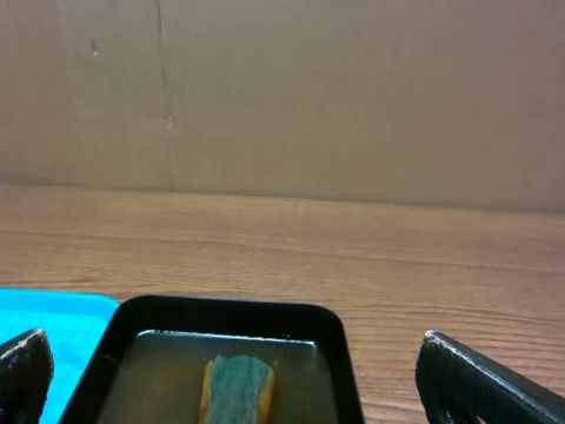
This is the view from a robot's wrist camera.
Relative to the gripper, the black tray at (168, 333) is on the left.
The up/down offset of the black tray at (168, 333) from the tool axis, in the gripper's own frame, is 17.2 centimetres down.
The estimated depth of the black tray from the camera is 34.3 centimetres.
